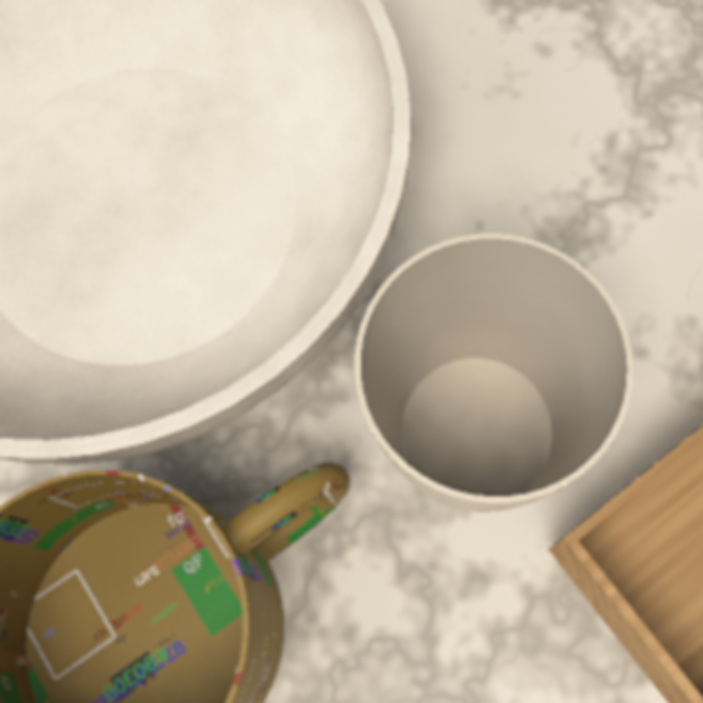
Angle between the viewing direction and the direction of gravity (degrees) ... 16°
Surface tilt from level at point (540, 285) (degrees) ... 86°
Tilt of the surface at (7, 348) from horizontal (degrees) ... 34°
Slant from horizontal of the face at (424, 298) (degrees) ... 86°
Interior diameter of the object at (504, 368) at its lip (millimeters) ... 65 millimeters
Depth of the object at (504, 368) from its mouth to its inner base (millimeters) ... 87 millimeters
